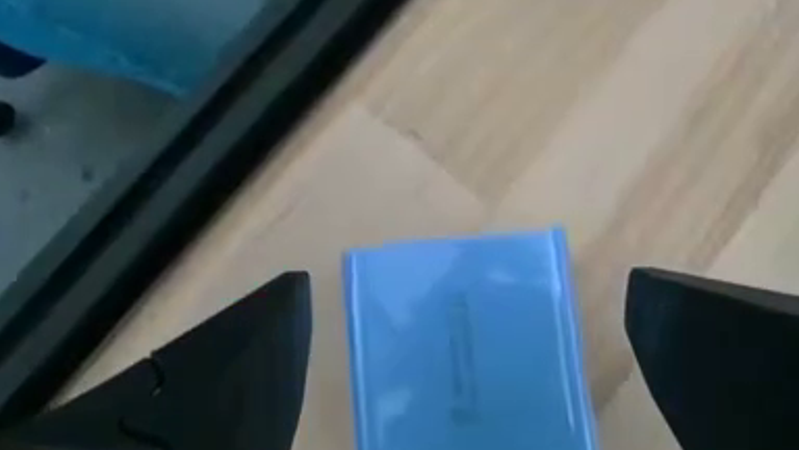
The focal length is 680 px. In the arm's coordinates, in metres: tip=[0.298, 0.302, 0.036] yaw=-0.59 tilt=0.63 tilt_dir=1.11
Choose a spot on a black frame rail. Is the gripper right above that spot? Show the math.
Black frame rail: pixel (271, 86)
Going straight down, the gripper lands at: (478, 314)
Offset right in the image ≈ -0.050 m
Offset up in the image ≈ 0.058 m
Image right, in the arm's axes = (cos(yaw), sin(yaw)) = (cos(-0.59), sin(-0.59)) = (0.831, -0.556)
Image up, in the arm's axes = (-sin(yaw), cos(yaw)) = (0.556, 0.831)
Move = offset right · image right + offset up · image up = -0.050 · (0.831, -0.556) + 0.058 · (0.556, 0.831) = (-0.009, 0.076) m
Target = tip + move = (0.298, 0.302) + (-0.009, 0.076) = (0.289, 0.378) m
Distance to move = √((-0.009)² + 0.076²) = 0.077 m
Lined up (within 0.02 m)? 0.077 ≥ 0.02, so no
